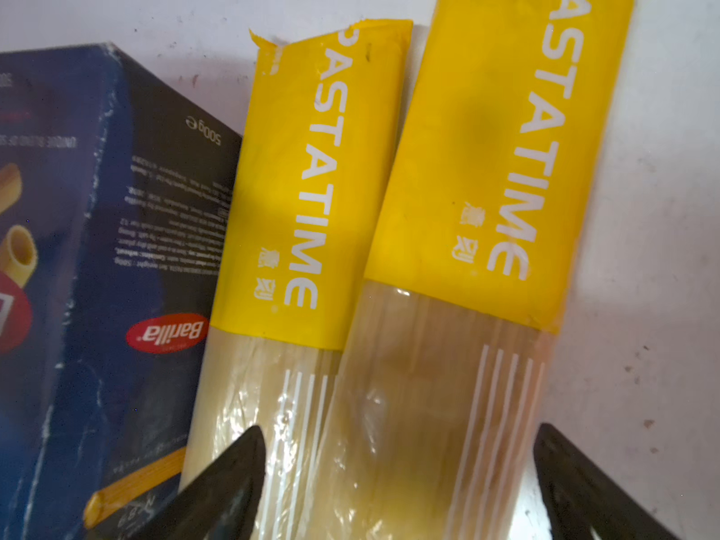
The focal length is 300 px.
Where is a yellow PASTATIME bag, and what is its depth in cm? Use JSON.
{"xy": [320, 133], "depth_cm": 13.8}
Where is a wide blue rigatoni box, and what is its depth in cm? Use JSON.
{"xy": [107, 162], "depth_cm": 10.8}
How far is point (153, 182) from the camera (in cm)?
12.1
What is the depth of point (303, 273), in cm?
13.5
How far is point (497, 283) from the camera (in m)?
0.116
